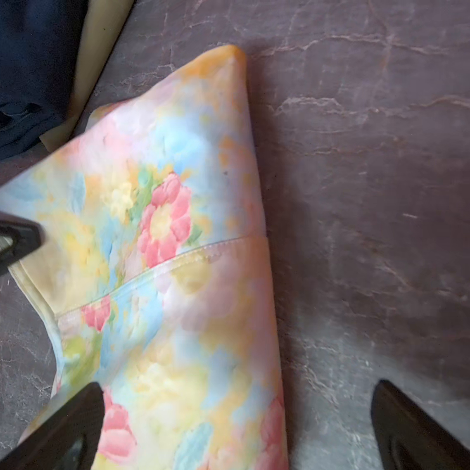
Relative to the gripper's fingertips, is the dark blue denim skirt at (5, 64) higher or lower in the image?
Higher
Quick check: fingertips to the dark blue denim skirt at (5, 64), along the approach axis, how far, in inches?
Approximately 9.1in
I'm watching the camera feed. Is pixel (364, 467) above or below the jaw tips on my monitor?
Below
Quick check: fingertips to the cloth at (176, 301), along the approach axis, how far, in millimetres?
Approximately 45mm
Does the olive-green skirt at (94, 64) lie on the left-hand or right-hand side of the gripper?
Left
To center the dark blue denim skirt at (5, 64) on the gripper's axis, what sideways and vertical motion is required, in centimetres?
21.2cm to the left, 11.0cm up
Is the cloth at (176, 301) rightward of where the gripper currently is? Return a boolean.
False
